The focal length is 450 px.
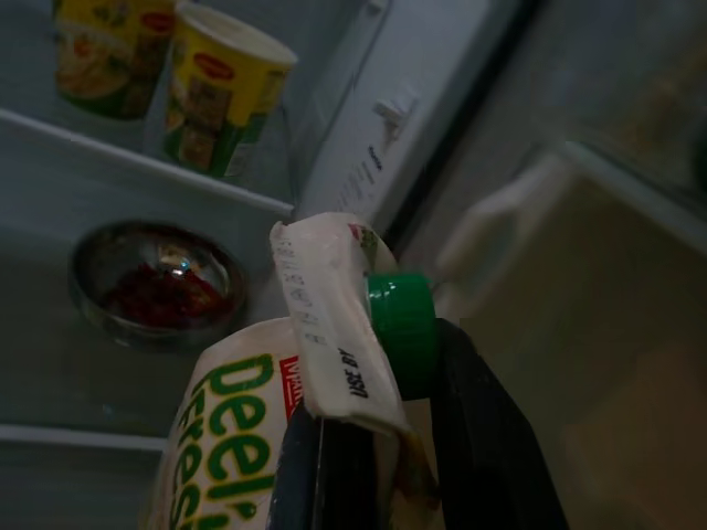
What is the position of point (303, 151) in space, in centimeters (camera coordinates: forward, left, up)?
(40.9, 4.6, 9.4)

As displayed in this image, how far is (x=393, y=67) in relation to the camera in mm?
274

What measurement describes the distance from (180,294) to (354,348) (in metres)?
0.436

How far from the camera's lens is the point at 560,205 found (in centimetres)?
13.7

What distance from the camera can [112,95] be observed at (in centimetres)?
33.8

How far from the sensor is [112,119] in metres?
0.351

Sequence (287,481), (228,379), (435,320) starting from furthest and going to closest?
(228,379)
(435,320)
(287,481)

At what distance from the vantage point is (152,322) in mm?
444

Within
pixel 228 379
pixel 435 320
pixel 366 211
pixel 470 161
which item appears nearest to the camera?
pixel 435 320

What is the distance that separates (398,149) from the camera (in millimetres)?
244

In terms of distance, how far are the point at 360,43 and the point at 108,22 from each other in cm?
17.7

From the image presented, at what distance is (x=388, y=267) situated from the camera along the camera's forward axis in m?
0.118

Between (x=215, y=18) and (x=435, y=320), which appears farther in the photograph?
(x=215, y=18)

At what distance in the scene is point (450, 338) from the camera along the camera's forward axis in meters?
0.085

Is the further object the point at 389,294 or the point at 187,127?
the point at 187,127

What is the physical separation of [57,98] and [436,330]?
1.224 ft

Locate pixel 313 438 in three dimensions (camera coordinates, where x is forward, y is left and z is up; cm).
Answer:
(6.5, 0.6, -2.7)

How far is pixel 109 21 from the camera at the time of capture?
308 millimetres

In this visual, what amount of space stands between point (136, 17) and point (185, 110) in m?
0.070

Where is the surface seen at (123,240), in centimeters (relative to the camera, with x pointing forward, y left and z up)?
(45.9, 23.8, 1.5)

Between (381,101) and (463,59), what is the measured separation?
0.185 ft

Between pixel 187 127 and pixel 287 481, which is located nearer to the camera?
pixel 287 481

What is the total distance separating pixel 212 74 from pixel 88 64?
98mm
